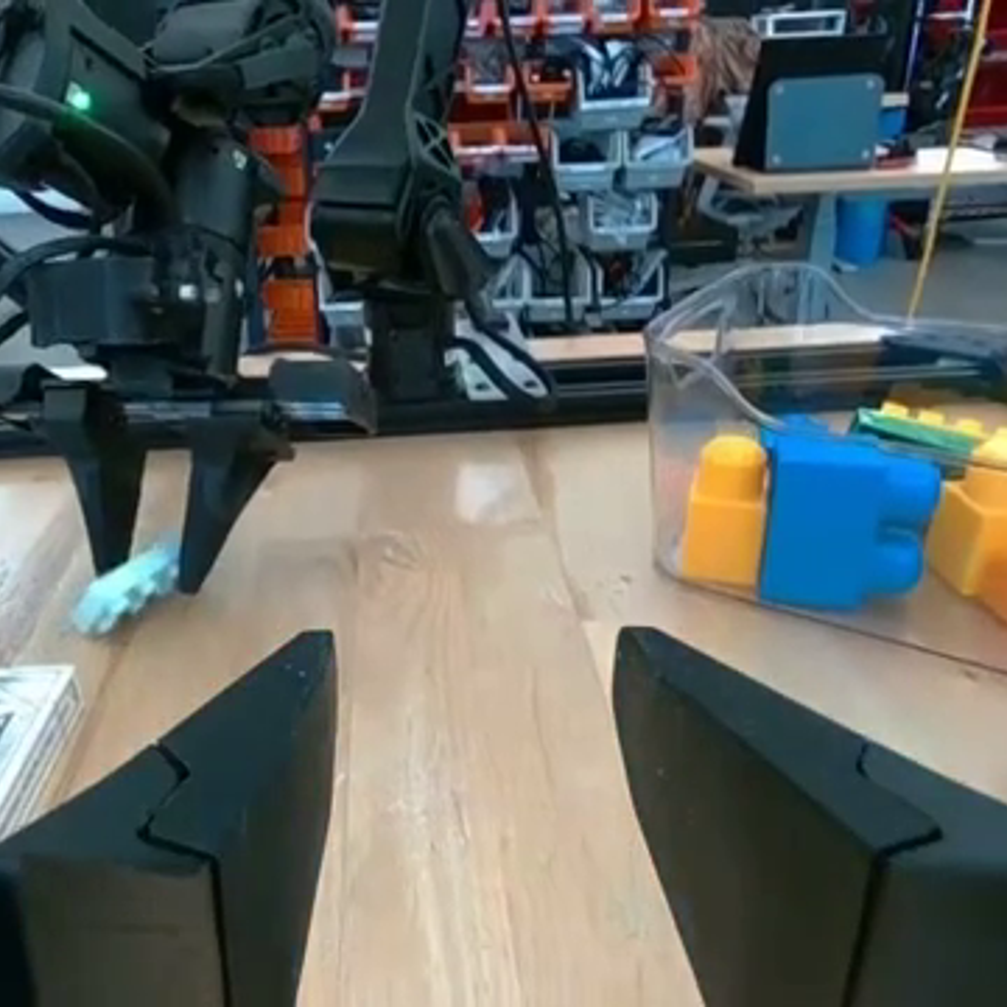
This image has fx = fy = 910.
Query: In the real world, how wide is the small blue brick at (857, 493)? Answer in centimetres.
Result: 6.0 cm
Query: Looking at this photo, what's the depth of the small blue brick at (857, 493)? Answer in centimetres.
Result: 33.8 cm
